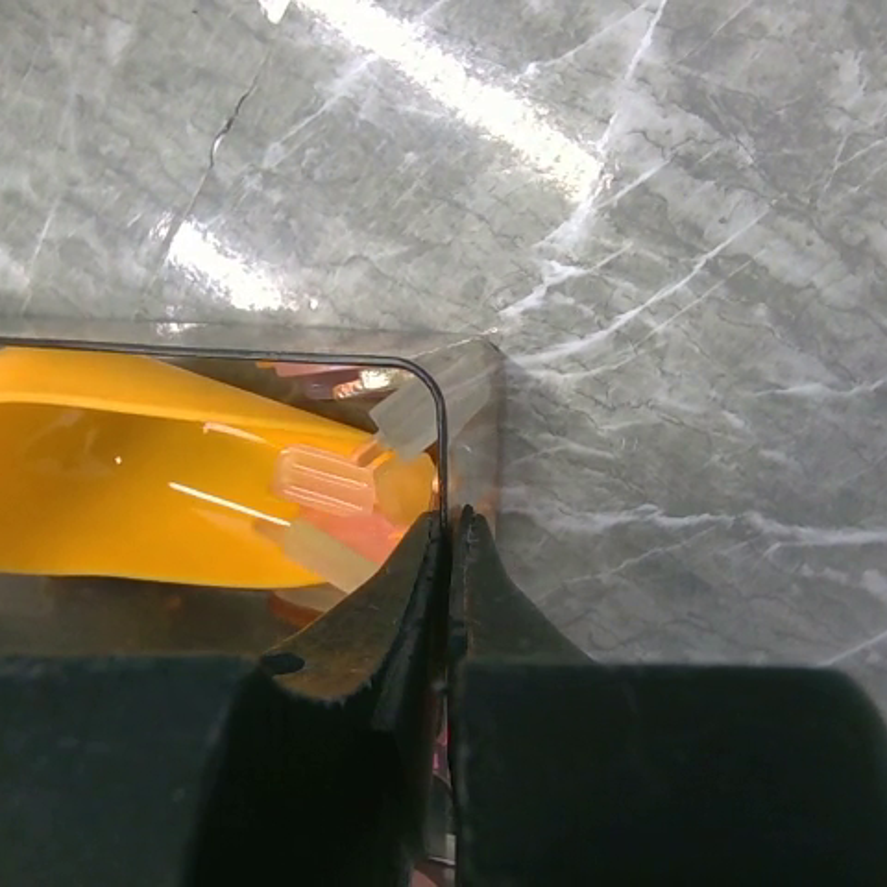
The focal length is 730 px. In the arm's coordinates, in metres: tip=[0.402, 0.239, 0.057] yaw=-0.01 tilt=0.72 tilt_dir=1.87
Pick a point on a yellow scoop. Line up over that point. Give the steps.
Yellow scoop: at (52, 462)
Where the gripper would land: (494, 485)
Gap right in the picture ≈ -0.104 m
Gap up in the picture ≈ 0.007 m
Picture right, in the arm's axes = (cos(yaw), sin(yaw)) = (cos(-0.01), sin(-0.01)) = (1.000, -0.010)
Picture up, in the arm's axes = (-sin(yaw), cos(yaw)) = (0.010, 1.000)
Move = gap right × picture right + gap up × picture up = -0.104 × (1.000, -0.010) + 0.007 × (0.010, 1.000) = (-0.104, 0.008) m
Target = tip + move = (0.402, 0.239) + (-0.104, 0.008) = (0.298, 0.247) m
Length of the move = √((-0.104)² + 0.008²) = 0.104 m
Lined up already (within 0.02 m)? 0.104 ≥ 0.02, so no
